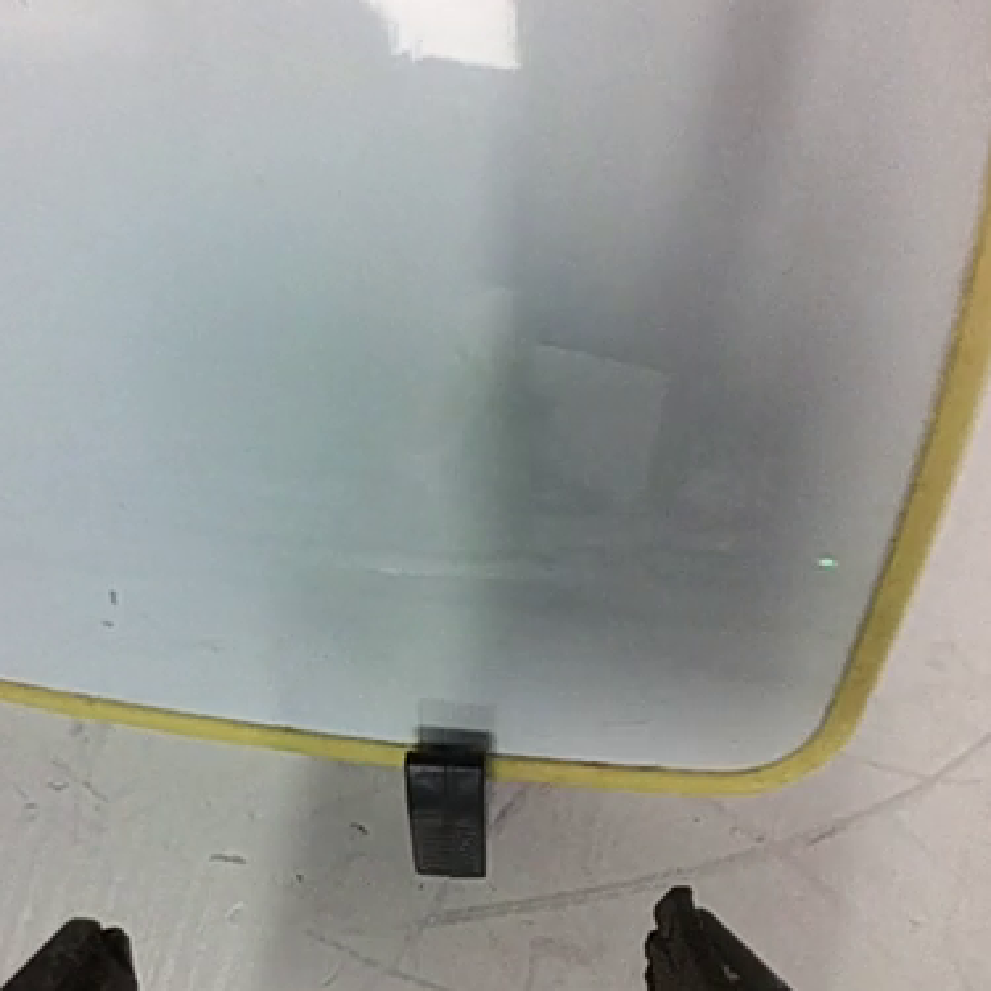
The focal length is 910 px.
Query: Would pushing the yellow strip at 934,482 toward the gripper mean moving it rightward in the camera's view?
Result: no
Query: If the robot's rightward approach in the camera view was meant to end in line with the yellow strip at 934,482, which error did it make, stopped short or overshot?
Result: stopped short
